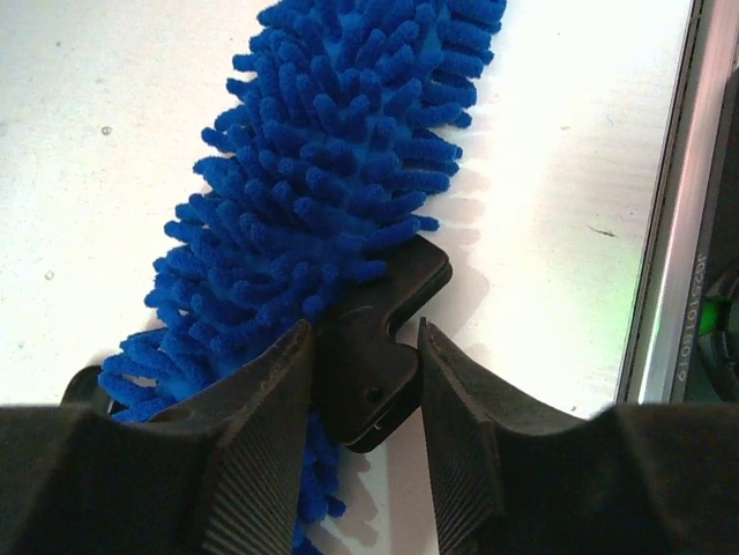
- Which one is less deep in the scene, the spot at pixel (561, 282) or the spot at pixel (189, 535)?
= spot at pixel (189, 535)
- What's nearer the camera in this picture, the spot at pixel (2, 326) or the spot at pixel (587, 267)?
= spot at pixel (587, 267)
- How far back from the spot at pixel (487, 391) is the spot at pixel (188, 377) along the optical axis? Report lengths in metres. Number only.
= 0.065
